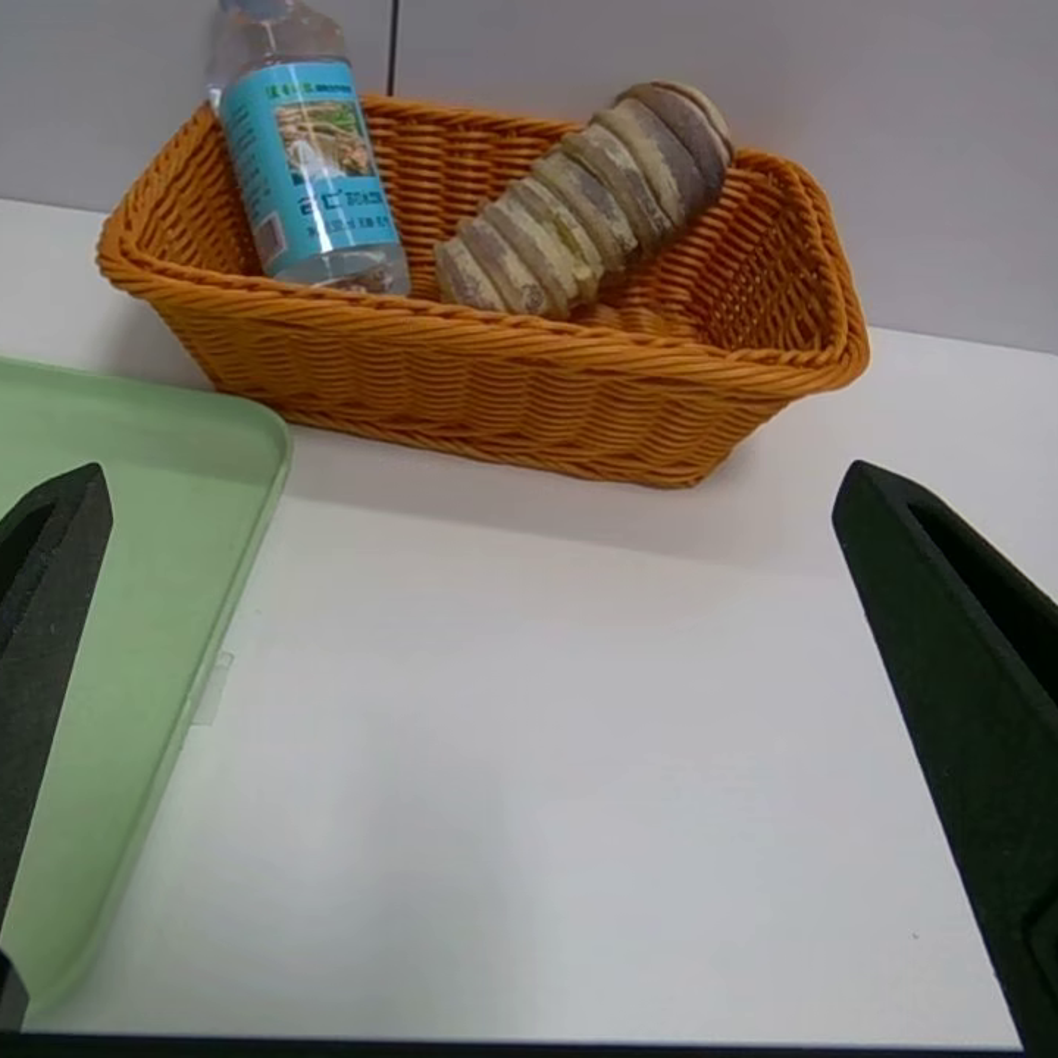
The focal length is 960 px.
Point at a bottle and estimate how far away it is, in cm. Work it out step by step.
Position in the image: (284, 97)
Opposite edges: (236, 169), (366, 131)
Size in pixels = √((366 − 236)² + (169 − 131)²) = 135 px
True size ≈ 5.9 cm
Distance from the camera = focal length × true size / size in pixels = 960 × 5.9 / 135 = 42.0 cm
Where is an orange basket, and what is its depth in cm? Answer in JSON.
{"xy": [623, 394], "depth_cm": 35.4}
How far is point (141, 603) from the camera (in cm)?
35.2
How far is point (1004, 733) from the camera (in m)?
0.09
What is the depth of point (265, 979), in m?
0.26
